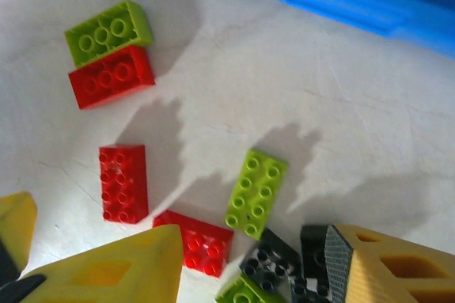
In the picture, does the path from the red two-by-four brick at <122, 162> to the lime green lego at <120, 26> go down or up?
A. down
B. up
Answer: B. up
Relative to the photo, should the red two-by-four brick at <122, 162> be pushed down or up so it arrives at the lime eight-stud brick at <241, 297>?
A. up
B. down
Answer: B. down
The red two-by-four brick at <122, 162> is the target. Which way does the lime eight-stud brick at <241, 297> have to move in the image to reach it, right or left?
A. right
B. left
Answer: B. left
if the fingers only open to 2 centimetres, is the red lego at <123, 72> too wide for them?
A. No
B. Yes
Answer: B. Yes
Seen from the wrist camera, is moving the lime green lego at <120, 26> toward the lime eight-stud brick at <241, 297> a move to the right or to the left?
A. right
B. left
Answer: A. right
